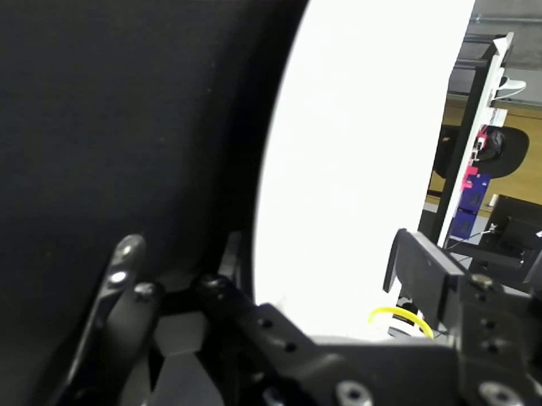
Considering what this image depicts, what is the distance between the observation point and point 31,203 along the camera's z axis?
0.08 metres

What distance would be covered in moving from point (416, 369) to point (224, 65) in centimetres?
10.2

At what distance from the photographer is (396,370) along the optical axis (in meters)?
0.08

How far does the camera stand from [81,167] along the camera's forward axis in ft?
0.30

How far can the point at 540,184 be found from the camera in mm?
3386

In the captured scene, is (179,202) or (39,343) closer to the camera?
(39,343)

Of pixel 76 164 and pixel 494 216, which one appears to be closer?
pixel 76 164

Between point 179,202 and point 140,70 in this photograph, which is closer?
point 140,70

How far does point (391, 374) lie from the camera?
0.08 meters

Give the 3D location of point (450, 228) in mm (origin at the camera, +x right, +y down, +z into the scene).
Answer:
(1211, 174, 2709)

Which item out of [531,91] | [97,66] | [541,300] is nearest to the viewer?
[97,66]

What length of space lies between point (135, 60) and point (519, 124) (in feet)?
12.69

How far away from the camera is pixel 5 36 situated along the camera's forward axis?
0.234 feet

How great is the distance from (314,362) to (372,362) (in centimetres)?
1.5

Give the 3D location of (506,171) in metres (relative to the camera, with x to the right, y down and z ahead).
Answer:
(1.679, -0.229, 2.892)

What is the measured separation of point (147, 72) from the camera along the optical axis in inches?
3.96

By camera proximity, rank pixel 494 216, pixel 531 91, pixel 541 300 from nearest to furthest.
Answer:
pixel 541 300, pixel 494 216, pixel 531 91

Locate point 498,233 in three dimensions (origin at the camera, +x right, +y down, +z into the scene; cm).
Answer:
(127.2, 17.3, 227.1)

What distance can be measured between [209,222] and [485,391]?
0.10 metres

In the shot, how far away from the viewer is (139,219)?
11.3 cm

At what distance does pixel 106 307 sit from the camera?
0.10 m

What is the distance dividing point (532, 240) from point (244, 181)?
96.92 inches

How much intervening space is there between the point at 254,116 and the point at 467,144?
2054 mm
